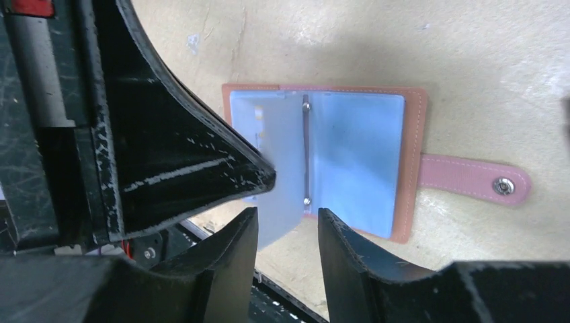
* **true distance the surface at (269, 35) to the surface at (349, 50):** 0.064 meters
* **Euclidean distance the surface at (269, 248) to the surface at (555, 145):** 0.218 meters
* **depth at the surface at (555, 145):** 0.151 meters
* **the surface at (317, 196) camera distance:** 0.225 meters
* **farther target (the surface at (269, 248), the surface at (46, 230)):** the surface at (269, 248)
